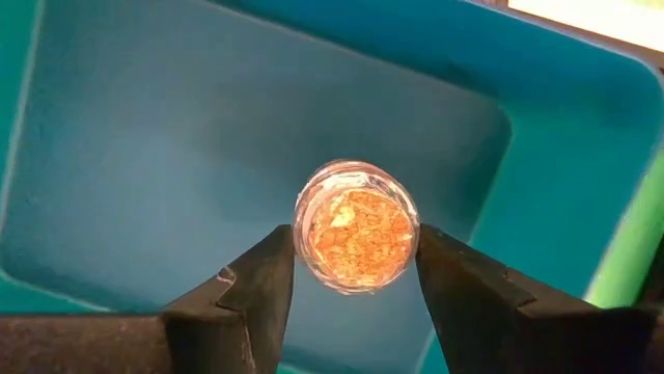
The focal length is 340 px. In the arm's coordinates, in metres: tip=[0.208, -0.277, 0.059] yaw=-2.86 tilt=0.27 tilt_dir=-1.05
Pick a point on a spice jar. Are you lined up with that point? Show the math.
Spice jar: at (355, 225)
Spot straight below the gripper: (363, 242)
Gap right in the image ≈ -0.002 m
Gap up in the image ≈ 0.007 m
Image right, in the arm's axes = (cos(yaw), sin(yaw)) = (cos(-2.86), sin(-2.86)) = (-0.961, -0.278)
Image up, in the arm's axes = (-sin(yaw), cos(yaw)) = (0.278, -0.961)
Move = gap right × image right + gap up × image up = -0.002 × (-0.961, -0.278) + 0.007 × (0.278, -0.961) = (0.004, -0.006) m
Goal = tip + move = (0.208, -0.277) + (0.004, -0.006) = (0.212, -0.283) m
Distance to move = √(0.004² + (-0.006)²) = 0.007 m
Lined up (within 0.02 m)? 0.007 < 0.02, so yes
